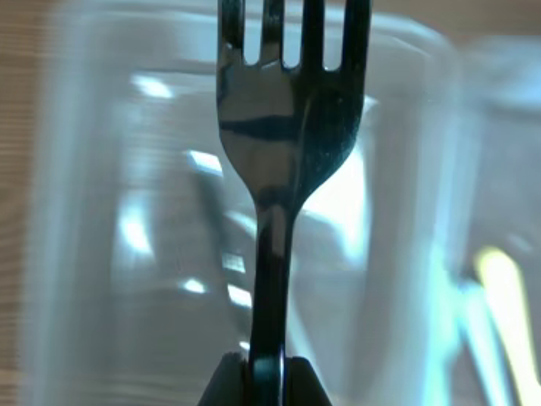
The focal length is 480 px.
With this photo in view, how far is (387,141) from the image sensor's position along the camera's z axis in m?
0.326

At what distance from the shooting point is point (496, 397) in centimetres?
32.2

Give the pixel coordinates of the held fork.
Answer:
(284,116)

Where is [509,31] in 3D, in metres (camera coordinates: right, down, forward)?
(0.166, -0.119, 0.331)

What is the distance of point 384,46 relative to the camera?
0.328 meters

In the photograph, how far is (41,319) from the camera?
1.055 feet

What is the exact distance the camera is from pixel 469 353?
1.061 feet

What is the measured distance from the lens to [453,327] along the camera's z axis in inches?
12.70

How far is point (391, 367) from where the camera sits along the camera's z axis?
0.325 metres

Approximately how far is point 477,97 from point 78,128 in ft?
0.894

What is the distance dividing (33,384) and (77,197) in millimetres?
130

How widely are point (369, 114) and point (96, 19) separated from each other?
196 mm

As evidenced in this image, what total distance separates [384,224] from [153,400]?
0.198 metres

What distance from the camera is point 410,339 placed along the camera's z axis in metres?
0.325

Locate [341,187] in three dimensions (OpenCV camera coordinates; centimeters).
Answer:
(4.9, -1.1, 32.6)
